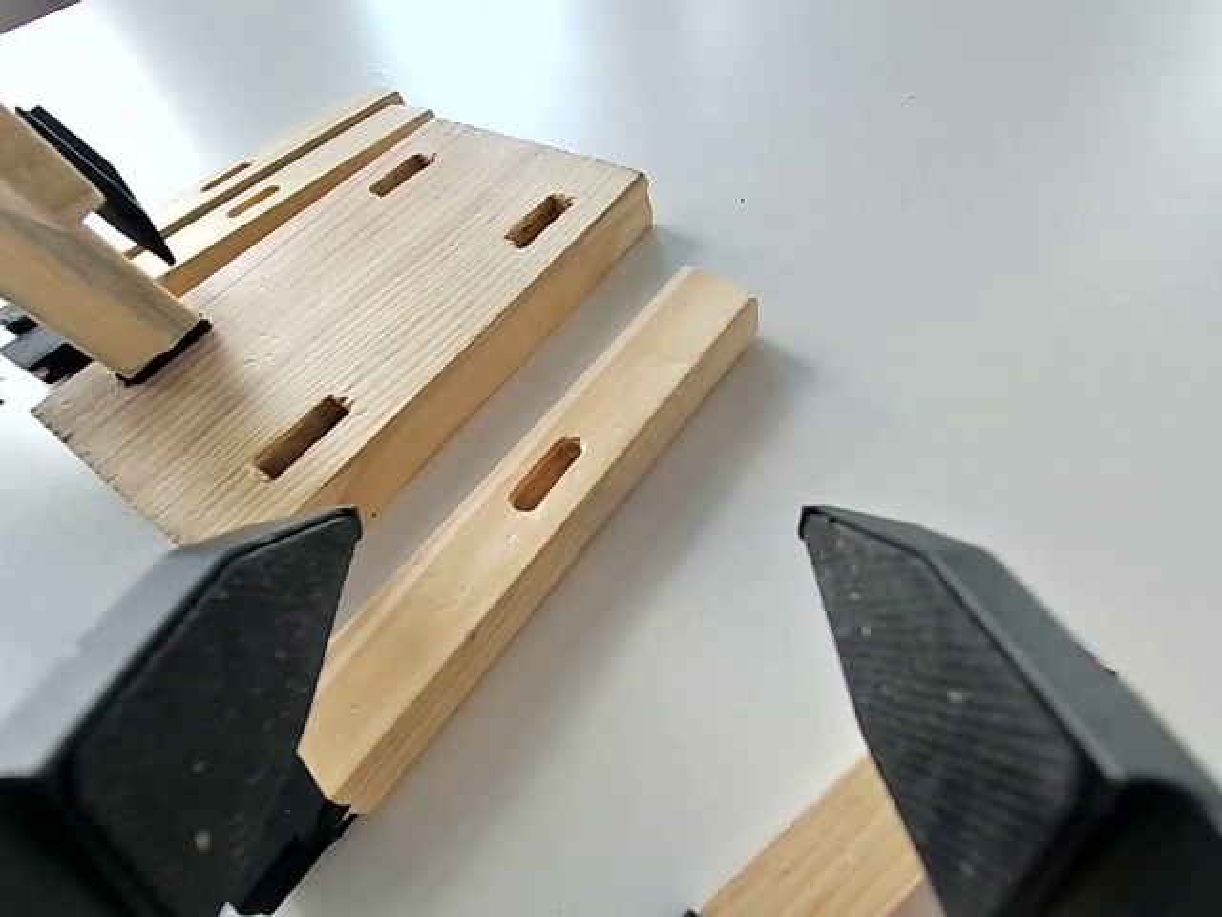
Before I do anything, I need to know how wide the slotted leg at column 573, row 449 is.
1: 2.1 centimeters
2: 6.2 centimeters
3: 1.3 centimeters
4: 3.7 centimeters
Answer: 4
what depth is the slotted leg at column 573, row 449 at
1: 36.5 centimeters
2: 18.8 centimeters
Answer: 2
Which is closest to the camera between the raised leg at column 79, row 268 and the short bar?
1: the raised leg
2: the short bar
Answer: 2
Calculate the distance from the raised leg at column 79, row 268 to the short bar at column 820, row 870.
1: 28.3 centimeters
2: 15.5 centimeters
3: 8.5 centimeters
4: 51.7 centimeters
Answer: 1
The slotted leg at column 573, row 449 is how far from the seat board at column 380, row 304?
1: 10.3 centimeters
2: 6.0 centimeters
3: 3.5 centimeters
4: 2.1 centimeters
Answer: 1
